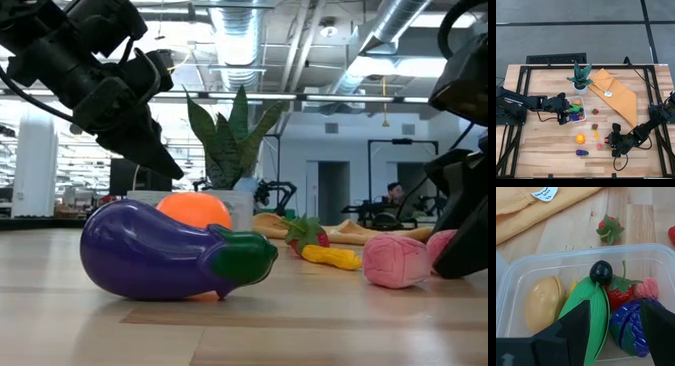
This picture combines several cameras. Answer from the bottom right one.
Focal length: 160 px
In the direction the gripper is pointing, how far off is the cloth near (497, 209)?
Roughly 188 mm ahead of the tips.
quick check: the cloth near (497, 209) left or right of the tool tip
Should be left.
